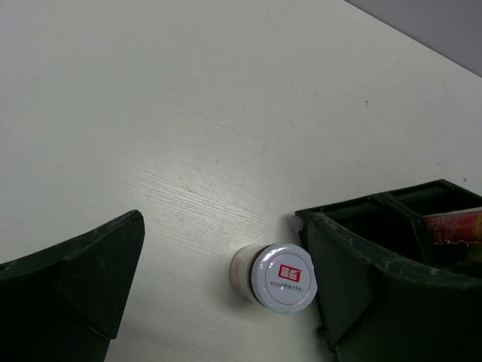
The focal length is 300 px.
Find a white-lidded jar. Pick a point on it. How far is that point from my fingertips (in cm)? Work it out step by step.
Where the fingertips would meet: pixel (224, 217), depth: about 14.9 cm
White-lidded jar: pixel (273, 275), depth: about 26.0 cm
Ahead = object depth - fingertip depth = 26.0 - 14.9 = 11.1 cm
Right of the fingertips: about 3.9 cm
Down from the fingertips: about 6.4 cm
Distance = sqrt(ahead^2 + right^2 + down^2) = sqrt(11.1^2 + 3.9^2 + 6.4^2) = 13.4 cm
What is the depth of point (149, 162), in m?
0.349
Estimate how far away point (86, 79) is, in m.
0.352
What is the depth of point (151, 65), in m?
0.377
